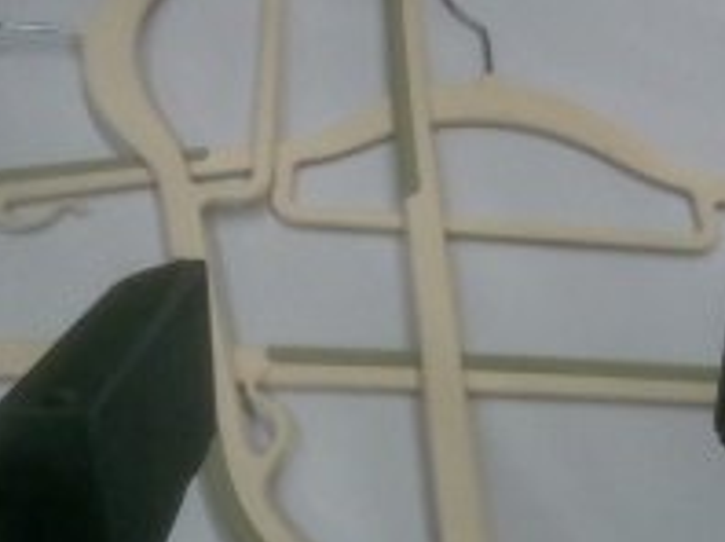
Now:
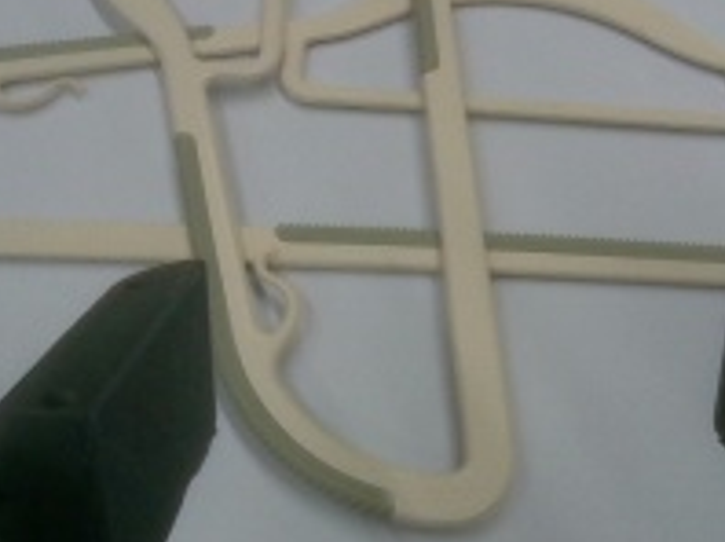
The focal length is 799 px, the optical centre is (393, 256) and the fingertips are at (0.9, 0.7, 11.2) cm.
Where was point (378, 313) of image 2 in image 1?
[362, 432]
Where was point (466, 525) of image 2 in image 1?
out of view
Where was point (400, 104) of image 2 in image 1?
[384, 225]
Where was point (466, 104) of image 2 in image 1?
[445, 224]
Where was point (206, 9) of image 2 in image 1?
[201, 130]
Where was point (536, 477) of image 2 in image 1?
out of view
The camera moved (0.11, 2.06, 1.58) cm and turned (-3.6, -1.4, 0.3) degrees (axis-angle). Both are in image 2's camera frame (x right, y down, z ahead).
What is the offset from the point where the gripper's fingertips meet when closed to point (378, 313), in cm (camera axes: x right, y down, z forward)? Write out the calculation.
Same point in image 1: (362, 432)
Lens distortion: small
Corrected for the turn = (362, 432) rotated by (3.6, 1.4, -0.3) degrees = (383, 380)
Parallax in y = 380 - 313 = 67 px
Pixels from centre = 380 - 256 = 124 px
Depth = (focal length × move down - pixels from centre × move ahead) / parallax = (799 × 2.06 - 124 × 1.58) / 67 = (1645.94 - 195.92) / 67 = 1450.02 / 67 = 21.6 cm
Right of the camera = (x - centre x) × depth / focal length = (378 - 393) × 21.6 / 799 = -0.4 cm
Down from the camera = (y - centre y) × depth / focal length = (313 - 256) × 21.6 / 799 = 1.5 cm
From the fingertips = (right, down, depth) - fingertips = (-0.4, 1.5, 21.6) - (0.9, 0.7, 11.2) = (-1.3, 0.8, 10.4) cm
If I closed now, would that point be between the fingertips? no
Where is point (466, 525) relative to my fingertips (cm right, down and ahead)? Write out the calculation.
Same point in image 1: out of view, so can't triangulate
Depth ≈ 18.6 cm
Right of the camera = (x - centre x) × depth / focal length = (466 - 393) × 18.6 / 799 = 1.7 cm
Down from the camera = (y - centre y) × depth / focal length = (525 - 256) × 18.6 / 799 = 6.3 cm
From the fingertips = (right, down, depth) - fingertips = (1.7, 6.3, 18.6) - (0.9, 0.7, 11.2) = (0.8, 5.6, 7.4) cm
If I closed now, would that point be between the fingertips? no
